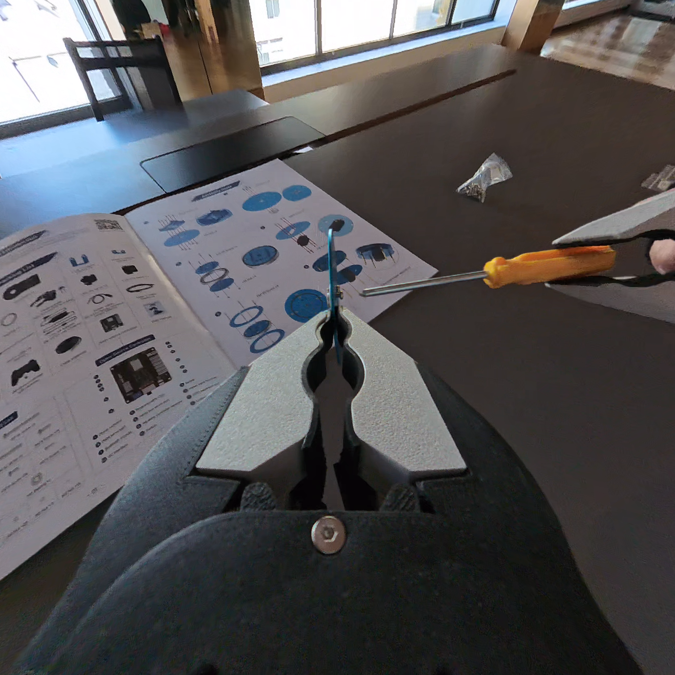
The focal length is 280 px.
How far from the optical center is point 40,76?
7.045ft

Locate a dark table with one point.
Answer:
(511, 402)

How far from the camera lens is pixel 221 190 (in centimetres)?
35.5

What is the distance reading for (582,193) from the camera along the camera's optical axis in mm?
370

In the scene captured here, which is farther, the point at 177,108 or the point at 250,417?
the point at 177,108

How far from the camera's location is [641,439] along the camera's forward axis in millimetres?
199

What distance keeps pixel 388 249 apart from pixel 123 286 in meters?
0.253

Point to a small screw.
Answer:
[338,291]

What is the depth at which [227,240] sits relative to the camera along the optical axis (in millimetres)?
304

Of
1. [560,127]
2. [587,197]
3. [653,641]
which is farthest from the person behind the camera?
[560,127]

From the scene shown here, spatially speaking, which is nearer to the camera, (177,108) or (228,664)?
(228,664)

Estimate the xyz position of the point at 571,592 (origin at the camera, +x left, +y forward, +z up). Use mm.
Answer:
(-38, 46, -42)

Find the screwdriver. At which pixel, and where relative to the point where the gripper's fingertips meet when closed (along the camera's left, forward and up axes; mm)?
(547,266), offset (-113, -1, 23)

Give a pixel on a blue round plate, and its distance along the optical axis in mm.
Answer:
[331,263], 136 mm

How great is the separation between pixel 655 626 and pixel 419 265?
0.912ft

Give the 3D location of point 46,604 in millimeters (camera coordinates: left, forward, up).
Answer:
(148, 145, -136)

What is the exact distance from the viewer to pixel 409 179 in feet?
1.252

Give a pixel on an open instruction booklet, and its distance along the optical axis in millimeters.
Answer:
(146, 292), 249 millimeters

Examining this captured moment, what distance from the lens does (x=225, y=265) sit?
283 mm

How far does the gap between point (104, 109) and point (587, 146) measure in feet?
11.530

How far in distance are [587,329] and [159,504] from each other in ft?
1.066

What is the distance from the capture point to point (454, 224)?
1.085 feet
